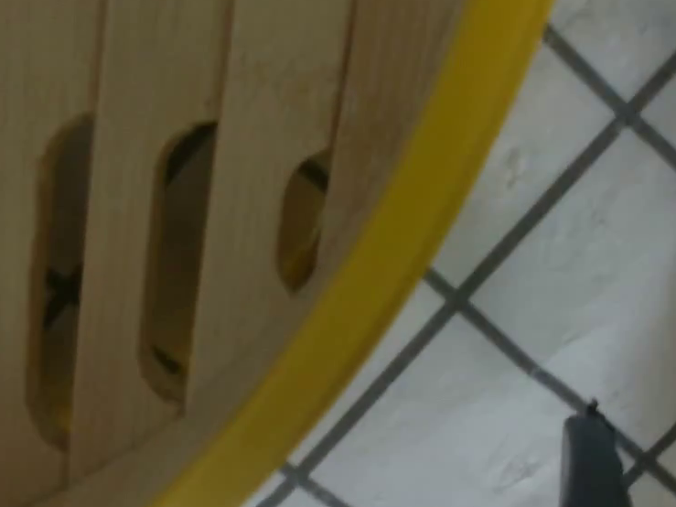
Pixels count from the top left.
Question: Give the depth of the point at x=389, y=105 relative to the camera.
Answer: 9.7 cm.

Question: What distance is there between the point at x=389, y=105 and the point at x=262, y=62?
Answer: 1.6 cm.

Question: Depth to the point at x=262, y=62, please.
Answer: 9.9 cm.

Question: Can you tell me whether the point at x=136, y=64 or the point at x=396, y=331 is closer to the camera?
Answer: The point at x=136, y=64.

Question: The point at x=469, y=280 vs the point at x=160, y=411: is the first one nearer the camera?
Answer: No.

Question: Estimate how far from the lens the point at x=132, y=327 is.
Answer: 11.2 cm.

